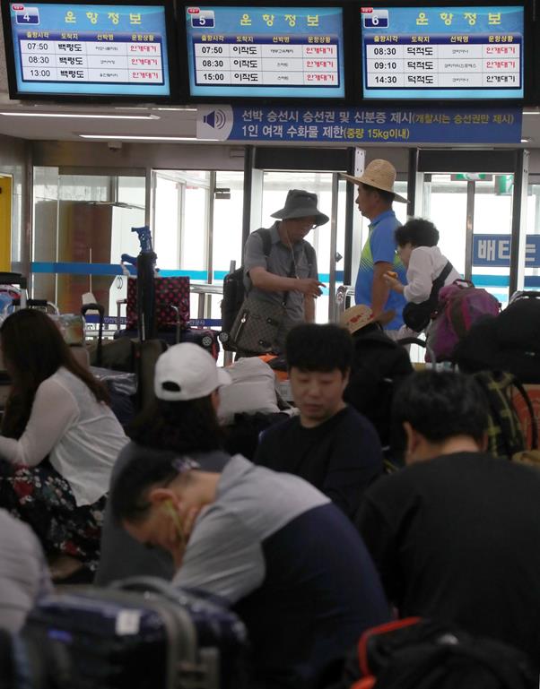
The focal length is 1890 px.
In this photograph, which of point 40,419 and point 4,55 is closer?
point 40,419

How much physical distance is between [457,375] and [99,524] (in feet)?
11.4

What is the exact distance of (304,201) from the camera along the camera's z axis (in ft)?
31.1

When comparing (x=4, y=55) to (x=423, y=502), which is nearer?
(x=423, y=502)

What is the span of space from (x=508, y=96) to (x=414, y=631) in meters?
7.89

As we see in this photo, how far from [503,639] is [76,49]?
7.97 meters

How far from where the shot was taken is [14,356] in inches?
277

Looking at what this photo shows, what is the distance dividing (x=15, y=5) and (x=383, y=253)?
3.06 meters

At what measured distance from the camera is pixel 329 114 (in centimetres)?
1086

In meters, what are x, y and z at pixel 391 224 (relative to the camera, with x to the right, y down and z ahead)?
(0.60, -0.59, 9.35)

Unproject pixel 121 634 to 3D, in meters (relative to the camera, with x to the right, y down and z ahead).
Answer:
(-0.17, 0.32, 2.11)

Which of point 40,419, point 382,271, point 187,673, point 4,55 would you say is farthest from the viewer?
point 4,55

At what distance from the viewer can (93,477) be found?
23.9ft

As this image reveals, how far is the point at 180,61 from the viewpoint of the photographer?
10996mm

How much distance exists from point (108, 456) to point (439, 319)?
188cm

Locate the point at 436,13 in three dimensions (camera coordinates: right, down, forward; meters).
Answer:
(0.93, -1.85, 10.57)

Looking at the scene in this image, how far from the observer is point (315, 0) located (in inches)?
423

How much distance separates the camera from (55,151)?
21662 millimetres

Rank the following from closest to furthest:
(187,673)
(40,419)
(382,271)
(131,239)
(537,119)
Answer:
(187,673) → (40,419) → (382,271) → (537,119) → (131,239)

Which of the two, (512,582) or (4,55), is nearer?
(512,582)

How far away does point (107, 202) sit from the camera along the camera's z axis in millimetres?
21613

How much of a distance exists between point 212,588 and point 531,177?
1638 centimetres

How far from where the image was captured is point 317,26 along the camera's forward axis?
10837 millimetres
